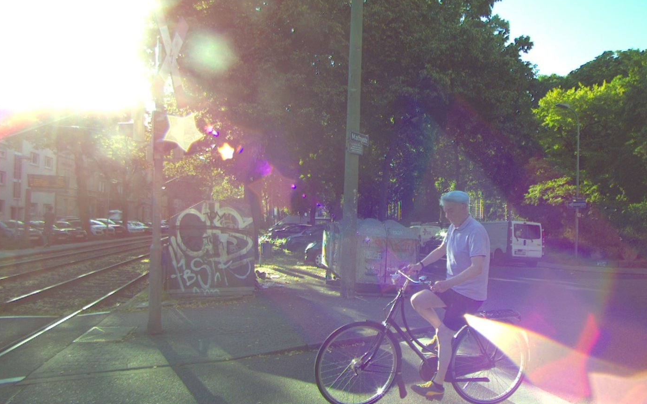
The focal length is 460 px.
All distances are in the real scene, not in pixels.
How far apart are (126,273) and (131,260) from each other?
4225 millimetres

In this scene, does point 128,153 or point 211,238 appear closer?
point 211,238

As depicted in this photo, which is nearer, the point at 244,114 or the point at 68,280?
the point at 68,280

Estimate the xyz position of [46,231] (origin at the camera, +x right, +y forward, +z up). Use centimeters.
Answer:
(-1292, 2206, -135)

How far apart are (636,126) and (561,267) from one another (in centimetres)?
1788

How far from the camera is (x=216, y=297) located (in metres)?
8.52

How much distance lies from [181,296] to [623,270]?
17015 millimetres

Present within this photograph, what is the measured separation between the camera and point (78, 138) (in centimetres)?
3587

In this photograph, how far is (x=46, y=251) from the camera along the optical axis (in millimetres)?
19388

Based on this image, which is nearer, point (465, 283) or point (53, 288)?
point (465, 283)

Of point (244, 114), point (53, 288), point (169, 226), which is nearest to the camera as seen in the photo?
point (169, 226)

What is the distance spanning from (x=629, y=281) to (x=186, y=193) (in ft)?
228

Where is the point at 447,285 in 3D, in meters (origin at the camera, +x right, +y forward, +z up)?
(0.96, 3.50, -0.62)

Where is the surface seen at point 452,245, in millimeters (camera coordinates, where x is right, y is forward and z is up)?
(1155, 4057, -374)

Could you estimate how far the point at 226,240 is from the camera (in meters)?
9.01

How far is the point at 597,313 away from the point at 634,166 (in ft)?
80.7

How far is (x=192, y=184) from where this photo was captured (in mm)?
70692

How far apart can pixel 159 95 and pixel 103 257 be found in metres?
14.6

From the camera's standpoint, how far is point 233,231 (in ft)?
29.6

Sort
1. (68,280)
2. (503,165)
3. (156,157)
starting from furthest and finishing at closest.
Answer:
(503,165)
(68,280)
(156,157)

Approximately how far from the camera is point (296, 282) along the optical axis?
1121 centimetres

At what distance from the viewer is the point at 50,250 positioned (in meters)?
20.0

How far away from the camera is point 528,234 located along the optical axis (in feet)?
64.8
